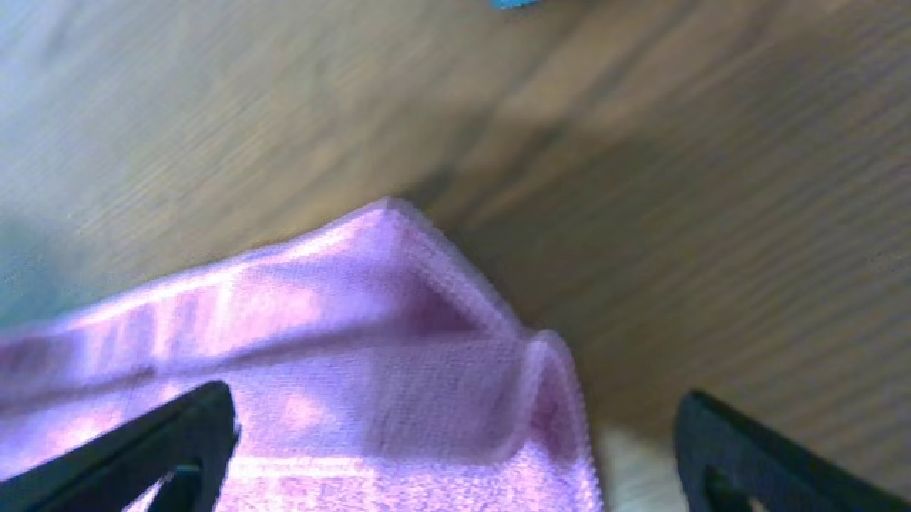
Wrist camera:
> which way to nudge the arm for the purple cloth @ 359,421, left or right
left
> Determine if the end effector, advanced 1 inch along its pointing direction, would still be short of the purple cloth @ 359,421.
yes
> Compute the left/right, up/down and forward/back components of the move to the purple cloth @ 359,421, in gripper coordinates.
left: 0.031 m, then down: 0.044 m, then forward: 0.045 m
